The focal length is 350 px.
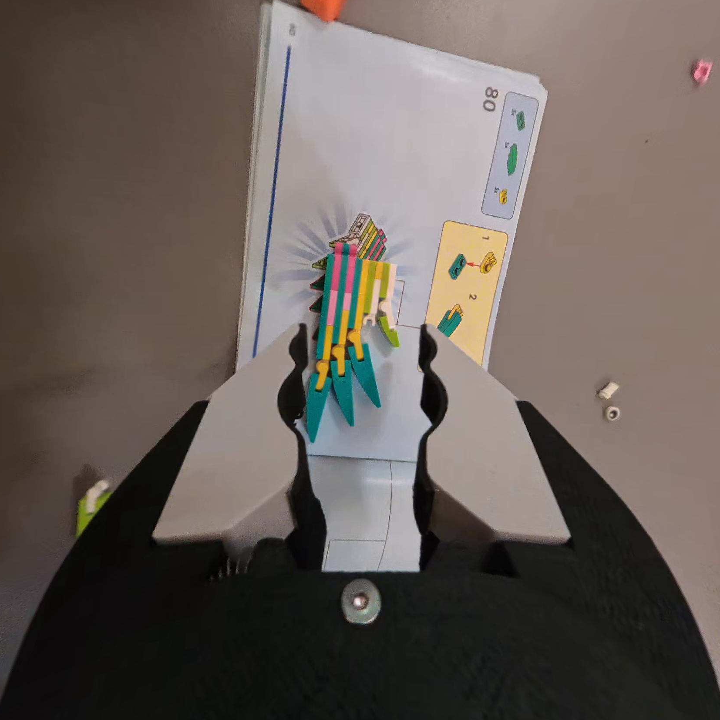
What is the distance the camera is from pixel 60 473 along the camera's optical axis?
171mm

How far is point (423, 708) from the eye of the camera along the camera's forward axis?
0.134ft

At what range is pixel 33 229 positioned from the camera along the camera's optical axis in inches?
5.90

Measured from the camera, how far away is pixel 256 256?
6.38 inches

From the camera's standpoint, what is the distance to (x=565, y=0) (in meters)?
0.158

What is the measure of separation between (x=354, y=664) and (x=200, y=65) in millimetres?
201

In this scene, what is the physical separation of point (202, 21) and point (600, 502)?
0.698ft

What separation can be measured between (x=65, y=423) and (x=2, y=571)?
8.3cm

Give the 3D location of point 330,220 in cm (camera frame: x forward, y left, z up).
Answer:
(16.3, 1.3, 6.5)

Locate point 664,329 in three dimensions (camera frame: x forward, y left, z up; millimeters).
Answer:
(200, -177, 18)

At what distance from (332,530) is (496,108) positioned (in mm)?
221

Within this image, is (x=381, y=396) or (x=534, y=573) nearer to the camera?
(x=534, y=573)

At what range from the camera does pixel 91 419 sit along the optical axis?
0.551ft

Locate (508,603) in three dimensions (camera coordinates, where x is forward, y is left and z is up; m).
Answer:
(0.050, -0.021, -0.034)

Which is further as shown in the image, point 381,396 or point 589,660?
point 381,396

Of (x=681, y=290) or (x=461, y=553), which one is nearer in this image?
(x=461, y=553)

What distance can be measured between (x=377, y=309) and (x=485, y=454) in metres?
0.102

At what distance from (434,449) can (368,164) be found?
138mm

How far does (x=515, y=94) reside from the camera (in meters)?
0.163

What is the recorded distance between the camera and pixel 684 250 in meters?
0.192

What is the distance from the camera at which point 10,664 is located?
0.185 m
